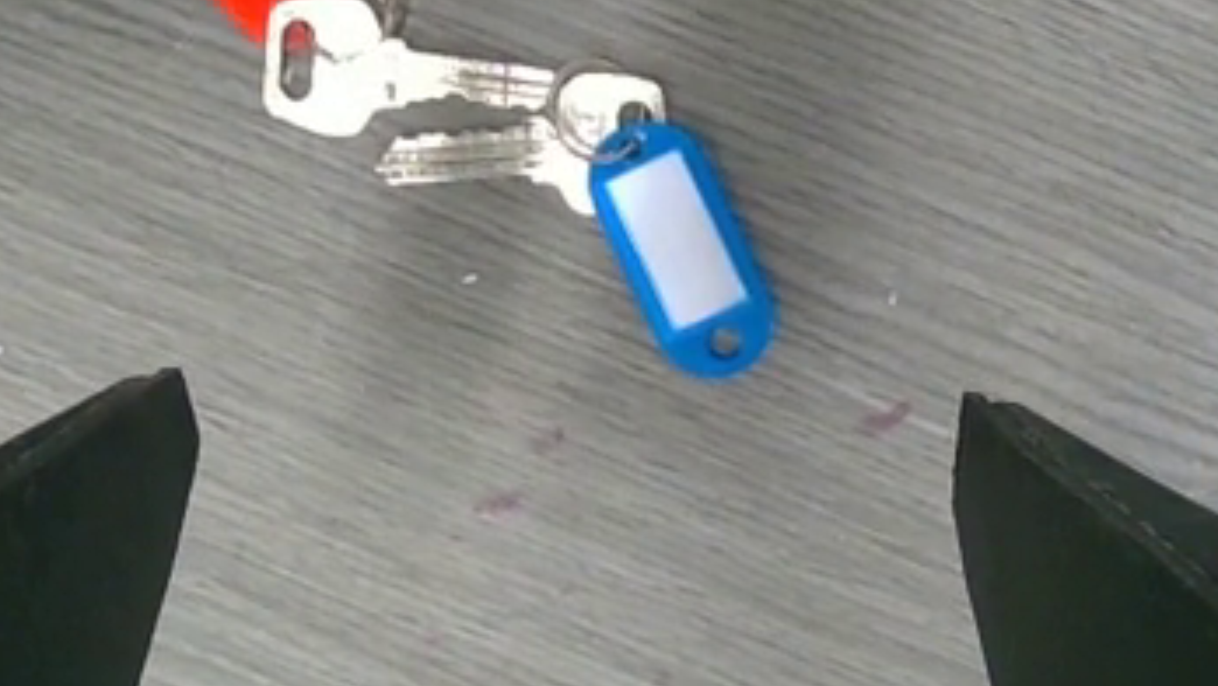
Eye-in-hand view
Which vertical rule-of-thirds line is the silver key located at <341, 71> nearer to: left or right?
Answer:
left
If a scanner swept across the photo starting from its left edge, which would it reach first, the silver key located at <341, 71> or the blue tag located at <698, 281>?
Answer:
the silver key
